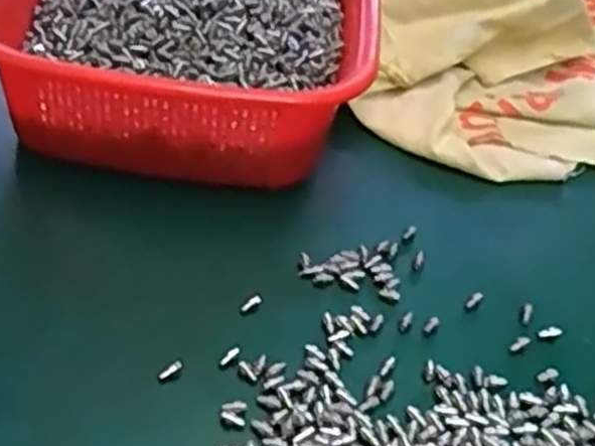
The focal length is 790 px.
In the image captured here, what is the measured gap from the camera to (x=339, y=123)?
467mm

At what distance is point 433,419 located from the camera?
32.4 cm

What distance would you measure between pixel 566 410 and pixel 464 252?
0.322 ft

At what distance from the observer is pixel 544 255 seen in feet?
1.360

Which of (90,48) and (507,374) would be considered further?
(90,48)

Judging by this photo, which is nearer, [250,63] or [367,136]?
[250,63]

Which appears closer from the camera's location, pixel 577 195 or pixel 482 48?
pixel 577 195

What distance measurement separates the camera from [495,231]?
1.400 ft

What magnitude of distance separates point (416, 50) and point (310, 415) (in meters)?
0.266

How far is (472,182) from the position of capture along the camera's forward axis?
45.8 centimetres

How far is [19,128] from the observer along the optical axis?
0.401 metres

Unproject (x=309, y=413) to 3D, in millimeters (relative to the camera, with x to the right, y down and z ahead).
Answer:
(5, 76, 316)

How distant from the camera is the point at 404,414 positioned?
1.061ft

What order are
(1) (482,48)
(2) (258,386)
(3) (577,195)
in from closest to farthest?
(2) (258,386), (3) (577,195), (1) (482,48)

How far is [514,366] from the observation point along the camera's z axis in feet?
1.162

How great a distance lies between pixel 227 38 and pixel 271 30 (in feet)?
0.094

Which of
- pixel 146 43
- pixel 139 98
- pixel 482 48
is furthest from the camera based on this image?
pixel 482 48

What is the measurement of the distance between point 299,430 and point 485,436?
0.074m

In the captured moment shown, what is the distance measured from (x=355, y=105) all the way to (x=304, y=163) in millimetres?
80

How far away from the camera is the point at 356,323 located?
35.6cm

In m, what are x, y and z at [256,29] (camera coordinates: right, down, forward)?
(-0.023, -0.107, 0.436)

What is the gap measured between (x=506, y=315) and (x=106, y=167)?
0.705ft

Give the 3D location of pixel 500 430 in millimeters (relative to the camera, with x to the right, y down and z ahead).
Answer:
(81, 83, 324)
